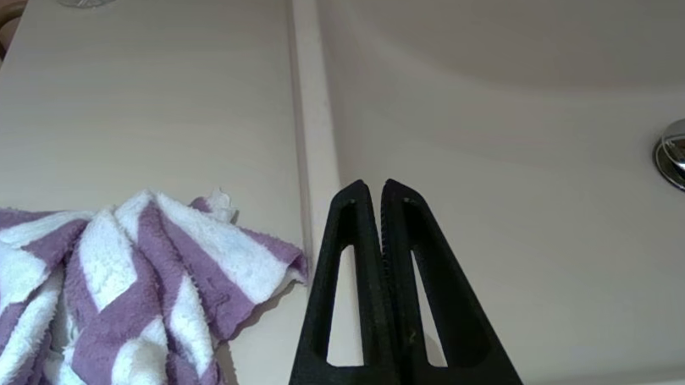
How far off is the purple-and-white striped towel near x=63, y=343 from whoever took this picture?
9.4 in
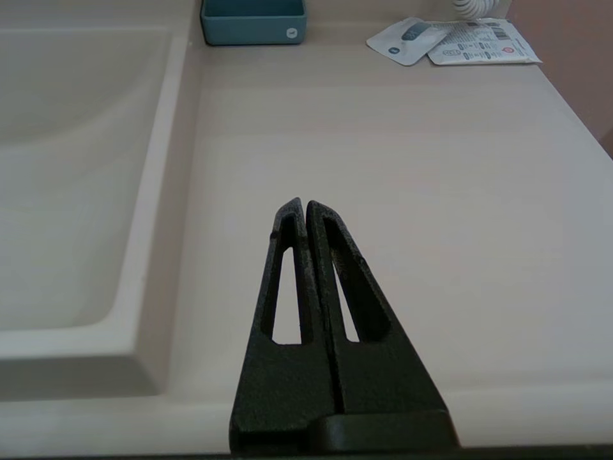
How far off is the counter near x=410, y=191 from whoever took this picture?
13.7 in
